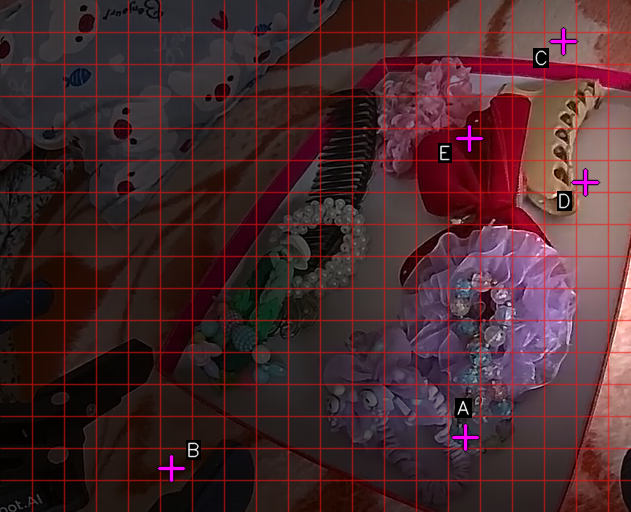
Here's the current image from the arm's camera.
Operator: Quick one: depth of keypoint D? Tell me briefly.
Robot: Roughly 229 millimetres.
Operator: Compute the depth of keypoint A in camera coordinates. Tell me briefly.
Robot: Its depth is about 163 millimetres.
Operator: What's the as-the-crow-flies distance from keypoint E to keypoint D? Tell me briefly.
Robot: My estimate is 71 millimetres.
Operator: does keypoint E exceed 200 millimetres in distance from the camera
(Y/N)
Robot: Y.
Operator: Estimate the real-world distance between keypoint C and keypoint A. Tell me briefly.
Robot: The distance is about 327 millimetres.
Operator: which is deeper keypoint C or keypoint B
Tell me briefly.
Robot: Keypoint C, by depth.
